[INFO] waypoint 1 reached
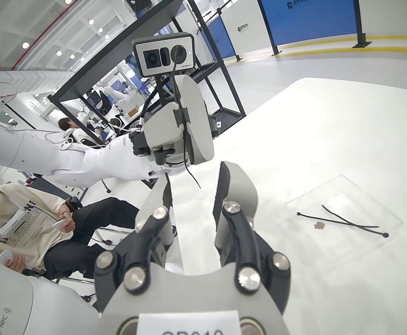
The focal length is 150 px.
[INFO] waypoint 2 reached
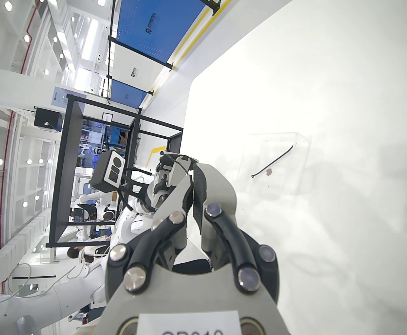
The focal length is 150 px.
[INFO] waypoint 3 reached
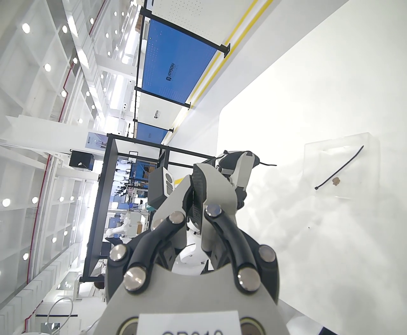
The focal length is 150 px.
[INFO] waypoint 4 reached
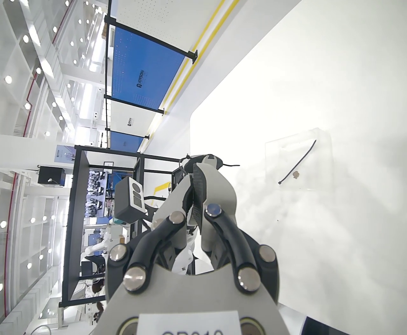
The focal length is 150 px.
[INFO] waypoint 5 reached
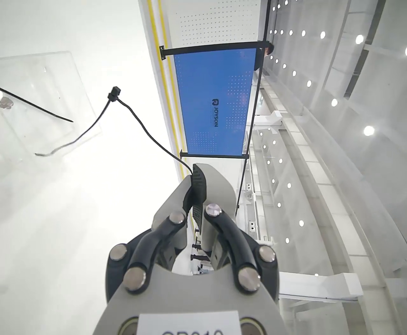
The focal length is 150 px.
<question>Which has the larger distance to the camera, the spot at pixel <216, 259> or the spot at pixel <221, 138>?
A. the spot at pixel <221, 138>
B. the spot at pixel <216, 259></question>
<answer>A</answer>
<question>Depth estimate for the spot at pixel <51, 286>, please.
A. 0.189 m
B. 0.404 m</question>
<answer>A</answer>
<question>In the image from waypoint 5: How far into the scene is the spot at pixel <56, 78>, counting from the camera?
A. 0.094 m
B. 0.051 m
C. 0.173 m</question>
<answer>C</answer>
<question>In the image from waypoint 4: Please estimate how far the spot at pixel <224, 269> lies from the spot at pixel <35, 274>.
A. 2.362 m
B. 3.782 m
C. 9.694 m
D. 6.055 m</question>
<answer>D</answer>
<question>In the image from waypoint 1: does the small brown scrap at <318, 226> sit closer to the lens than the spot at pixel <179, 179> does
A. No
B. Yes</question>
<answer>B</answer>
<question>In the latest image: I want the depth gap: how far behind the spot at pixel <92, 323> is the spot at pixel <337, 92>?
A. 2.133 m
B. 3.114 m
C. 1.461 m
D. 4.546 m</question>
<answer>B</answer>
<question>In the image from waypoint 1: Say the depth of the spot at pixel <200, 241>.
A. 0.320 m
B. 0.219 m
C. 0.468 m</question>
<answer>A</answer>
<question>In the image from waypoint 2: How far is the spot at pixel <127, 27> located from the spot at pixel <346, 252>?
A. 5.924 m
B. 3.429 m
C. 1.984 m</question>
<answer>B</answer>
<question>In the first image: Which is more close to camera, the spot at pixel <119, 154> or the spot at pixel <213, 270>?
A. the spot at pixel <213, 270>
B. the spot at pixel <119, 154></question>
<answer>A</answer>
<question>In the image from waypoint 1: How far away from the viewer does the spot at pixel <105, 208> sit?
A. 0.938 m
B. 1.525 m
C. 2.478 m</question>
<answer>A</answer>
